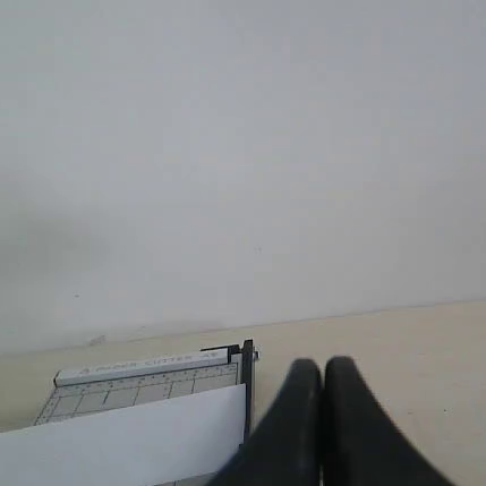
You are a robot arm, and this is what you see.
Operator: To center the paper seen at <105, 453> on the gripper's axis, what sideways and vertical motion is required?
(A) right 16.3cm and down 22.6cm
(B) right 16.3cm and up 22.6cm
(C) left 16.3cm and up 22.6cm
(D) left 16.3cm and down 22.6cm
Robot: D
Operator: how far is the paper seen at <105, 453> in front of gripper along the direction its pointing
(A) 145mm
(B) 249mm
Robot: B
